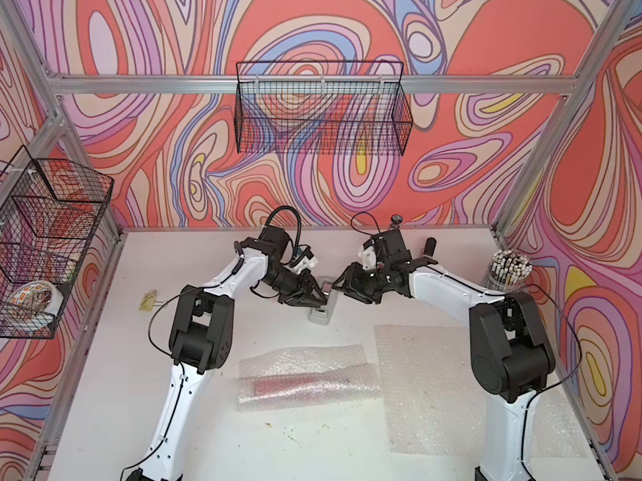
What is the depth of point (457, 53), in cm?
89.0
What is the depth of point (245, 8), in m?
0.822
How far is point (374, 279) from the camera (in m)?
0.870
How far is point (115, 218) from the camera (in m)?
1.213
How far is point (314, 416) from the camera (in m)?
0.872
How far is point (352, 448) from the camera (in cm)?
83.3
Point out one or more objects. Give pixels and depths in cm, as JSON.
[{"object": "tape roll in basket", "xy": [32, 295], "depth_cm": 73.6}]
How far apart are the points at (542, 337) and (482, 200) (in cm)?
73.8
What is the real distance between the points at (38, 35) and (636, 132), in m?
1.207
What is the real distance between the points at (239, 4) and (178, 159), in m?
0.409
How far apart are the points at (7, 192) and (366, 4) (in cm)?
79.2
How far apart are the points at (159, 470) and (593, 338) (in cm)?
92.3
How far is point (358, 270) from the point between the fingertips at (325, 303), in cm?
13.6
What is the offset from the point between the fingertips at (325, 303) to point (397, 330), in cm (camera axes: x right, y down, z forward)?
17.9, 6.7, 0.5
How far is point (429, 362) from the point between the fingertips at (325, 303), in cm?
28.0
